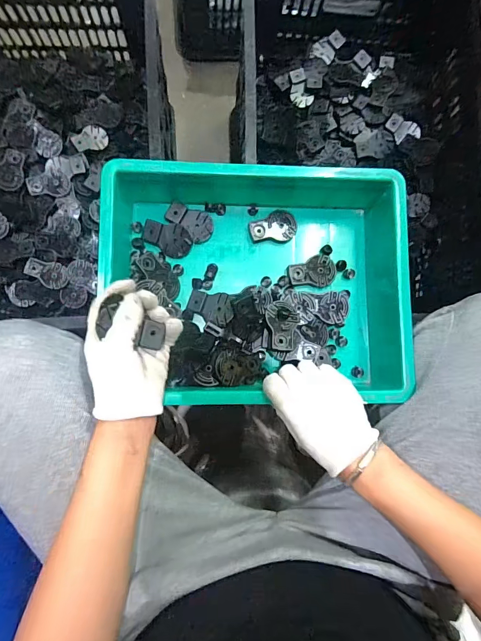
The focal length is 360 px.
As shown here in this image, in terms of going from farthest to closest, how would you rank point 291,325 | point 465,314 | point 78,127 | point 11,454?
1. point 78,127
2. point 291,325
3. point 465,314
4. point 11,454

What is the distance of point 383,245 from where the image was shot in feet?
1.452

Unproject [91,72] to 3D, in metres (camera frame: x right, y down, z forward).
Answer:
(-0.259, -0.433, 0.628)

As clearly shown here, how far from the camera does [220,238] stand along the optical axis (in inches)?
18.32

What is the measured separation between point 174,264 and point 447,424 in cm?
35.0

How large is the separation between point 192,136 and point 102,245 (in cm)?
53.4

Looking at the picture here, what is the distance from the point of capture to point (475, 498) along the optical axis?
1.126ft

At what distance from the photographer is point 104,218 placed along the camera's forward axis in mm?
389

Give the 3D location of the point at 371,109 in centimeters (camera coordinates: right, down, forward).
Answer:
(22.4, -36.0, 61.4)

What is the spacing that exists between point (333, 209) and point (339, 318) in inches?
5.87

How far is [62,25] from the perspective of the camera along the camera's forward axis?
0.595 meters

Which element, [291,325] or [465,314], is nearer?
[465,314]

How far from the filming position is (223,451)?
72.6 cm

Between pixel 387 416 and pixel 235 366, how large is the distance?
18.0 cm

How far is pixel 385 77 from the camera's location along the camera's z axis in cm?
62.1

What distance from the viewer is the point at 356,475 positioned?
13.40 inches

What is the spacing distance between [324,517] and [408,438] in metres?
0.140

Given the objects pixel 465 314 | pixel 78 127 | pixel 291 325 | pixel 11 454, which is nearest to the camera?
pixel 11 454

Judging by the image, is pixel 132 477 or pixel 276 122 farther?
pixel 276 122

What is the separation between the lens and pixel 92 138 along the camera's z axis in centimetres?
60.8

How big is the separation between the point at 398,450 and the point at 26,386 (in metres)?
0.372

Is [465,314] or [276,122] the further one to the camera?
[276,122]

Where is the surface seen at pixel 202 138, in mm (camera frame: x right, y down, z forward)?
(-85, -404, 799)
